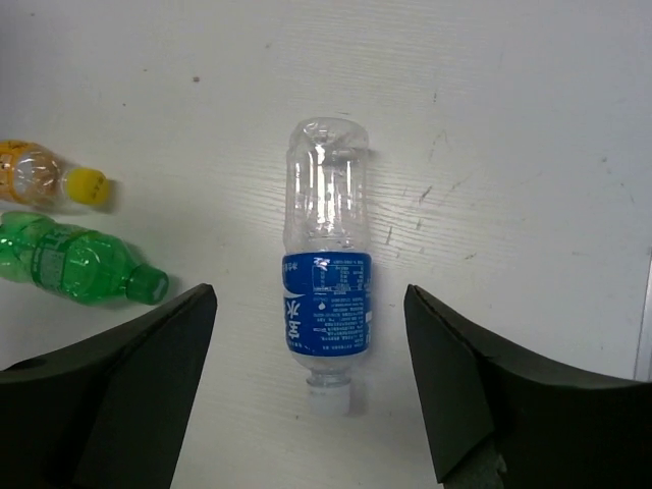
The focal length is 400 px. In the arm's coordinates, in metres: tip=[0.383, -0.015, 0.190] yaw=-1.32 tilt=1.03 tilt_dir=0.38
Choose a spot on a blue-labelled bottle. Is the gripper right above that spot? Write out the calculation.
Blue-labelled bottle: at (326, 295)
Going straight down, the gripper lands at: (353, 298)
Offset right in the image: about -0.017 m
Offset up in the image: about 0.001 m
Image right, in the arm's axes = (cos(yaw), sin(yaw)) = (cos(-1.32), sin(-1.32)) = (0.248, -0.969)
Image up, in the arm's axes = (-sin(yaw), cos(yaw)) = (0.969, 0.248)
Move = offset right * image right + offset up * image up = -0.017 * (0.248, -0.969) + 0.001 * (0.969, 0.248) = (-0.003, 0.017) m
Goal = tip + move = (0.383, -0.015) + (-0.003, 0.017) = (0.380, 0.002) m
Length of the move = sqrt((-0.003)^2 + 0.017^2) = 0.017 m
Lined up (within 0.02 m)? 0.017 < 0.02, so yes
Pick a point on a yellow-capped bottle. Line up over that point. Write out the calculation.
Yellow-capped bottle: at (51, 176)
Going straight down, the gripper lands at: (353, 298)
Offset right in the image: about -0.267 m
Offset up in the image: about 0.102 m
Image right, in the arm's axes = (cos(yaw), sin(yaw)) = (cos(-1.32), sin(-1.32)) = (0.248, -0.969)
Image up, in the arm's axes = (-sin(yaw), cos(yaw)) = (0.969, 0.248)
Move = offset right * image right + offset up * image up = -0.267 * (0.248, -0.969) + 0.102 * (0.969, 0.248) = (0.033, 0.284) m
Goal = tip + move = (0.383, -0.015) + (0.033, 0.284) = (0.416, 0.269) m
Length of the move = sqrt(0.033^2 + 0.284^2) = 0.286 m
Lined up before the move (within 0.02 m)? 0.286 >= 0.02, so no
